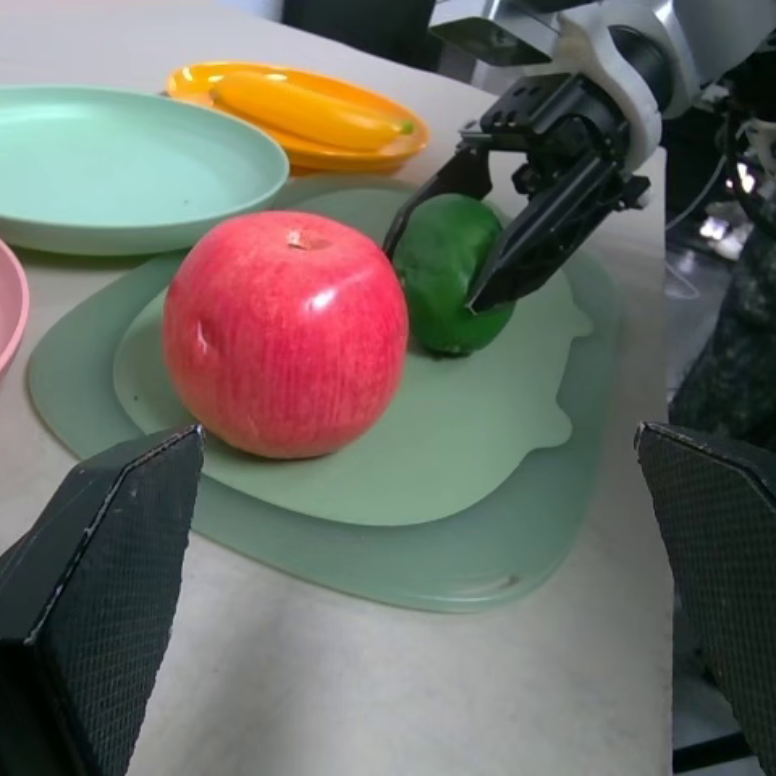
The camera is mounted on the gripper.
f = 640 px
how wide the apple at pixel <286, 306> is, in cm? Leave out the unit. 7.3
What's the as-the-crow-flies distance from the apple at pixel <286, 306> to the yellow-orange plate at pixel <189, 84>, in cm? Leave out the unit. 37.3
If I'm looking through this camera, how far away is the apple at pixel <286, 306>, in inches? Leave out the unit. 6.8
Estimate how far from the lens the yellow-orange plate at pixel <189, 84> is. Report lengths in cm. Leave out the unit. 46.6
